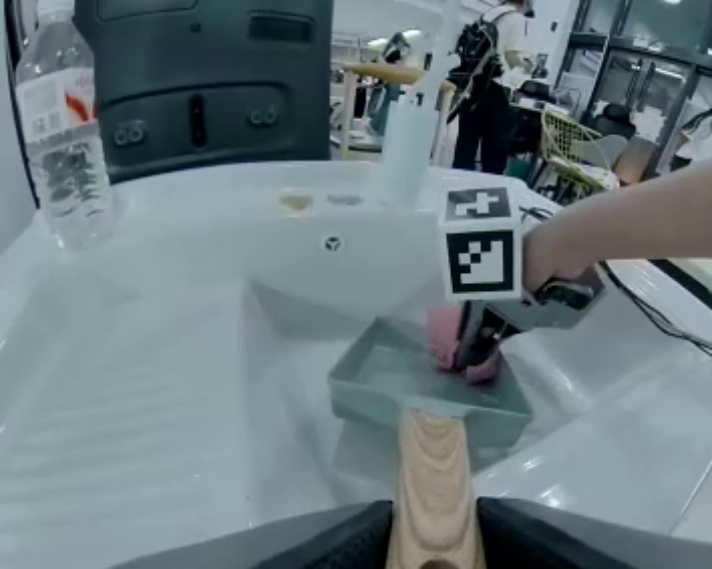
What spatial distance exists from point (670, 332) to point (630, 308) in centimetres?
5.5

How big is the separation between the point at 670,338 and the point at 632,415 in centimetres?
16.6

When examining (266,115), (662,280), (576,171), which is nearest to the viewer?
(662,280)

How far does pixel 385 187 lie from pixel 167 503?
0.359 m

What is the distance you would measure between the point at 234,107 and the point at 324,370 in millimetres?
506

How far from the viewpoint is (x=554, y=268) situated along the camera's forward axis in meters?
0.230

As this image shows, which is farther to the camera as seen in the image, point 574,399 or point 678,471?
point 574,399

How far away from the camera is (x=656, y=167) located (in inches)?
120.93

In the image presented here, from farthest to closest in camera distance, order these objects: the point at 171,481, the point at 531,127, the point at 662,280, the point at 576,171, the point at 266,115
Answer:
the point at 531,127 > the point at 576,171 > the point at 266,115 > the point at 662,280 > the point at 171,481

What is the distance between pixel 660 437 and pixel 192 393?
0.991 feet

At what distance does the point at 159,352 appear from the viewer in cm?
22.2

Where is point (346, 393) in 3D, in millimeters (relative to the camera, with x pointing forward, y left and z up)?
(206, 8, -75)

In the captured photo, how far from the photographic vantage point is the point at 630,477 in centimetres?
9.4

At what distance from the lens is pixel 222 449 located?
0.148 metres

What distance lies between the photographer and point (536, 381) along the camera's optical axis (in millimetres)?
316

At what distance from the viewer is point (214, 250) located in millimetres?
312

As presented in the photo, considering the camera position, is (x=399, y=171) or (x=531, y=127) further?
(x=531, y=127)

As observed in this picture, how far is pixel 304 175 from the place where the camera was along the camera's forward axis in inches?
15.60

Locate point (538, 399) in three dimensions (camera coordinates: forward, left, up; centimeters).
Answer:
(29.0, -20.9, -12.9)

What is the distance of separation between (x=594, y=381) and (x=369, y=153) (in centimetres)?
102.6

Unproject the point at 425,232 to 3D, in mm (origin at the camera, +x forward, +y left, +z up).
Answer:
(375, -84, 67)

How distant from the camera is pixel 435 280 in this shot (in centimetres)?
39.8

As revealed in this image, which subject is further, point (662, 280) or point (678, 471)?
point (662, 280)
